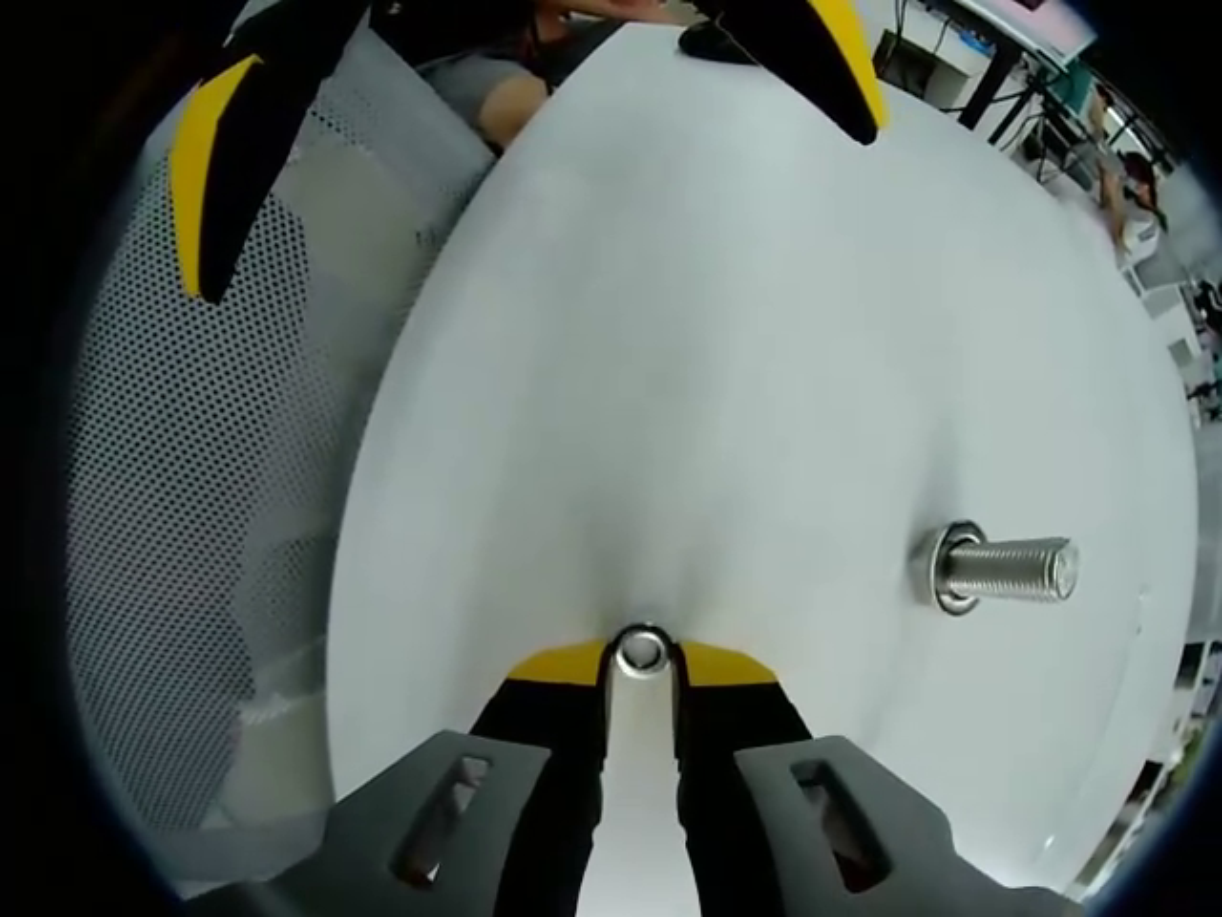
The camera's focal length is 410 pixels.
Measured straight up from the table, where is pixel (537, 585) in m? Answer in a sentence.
Pixel (537, 585) is 0.000 metres above the table.

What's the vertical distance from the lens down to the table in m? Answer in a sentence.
The camera is 0.131 metres above the table.

